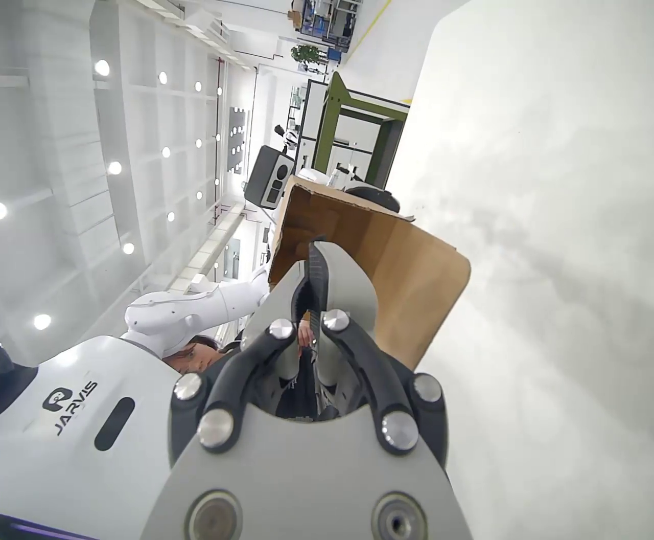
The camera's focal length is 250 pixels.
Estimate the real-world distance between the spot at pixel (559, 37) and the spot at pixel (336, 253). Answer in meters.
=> 0.34 meters
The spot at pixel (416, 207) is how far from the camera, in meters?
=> Looks like 0.47 meters.
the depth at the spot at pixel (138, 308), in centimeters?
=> Close to 49 centimeters.
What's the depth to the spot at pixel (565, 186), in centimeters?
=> I'd estimate 21 centimeters.
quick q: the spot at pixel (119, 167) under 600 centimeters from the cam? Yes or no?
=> yes
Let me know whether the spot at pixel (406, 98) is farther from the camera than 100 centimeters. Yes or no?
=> yes
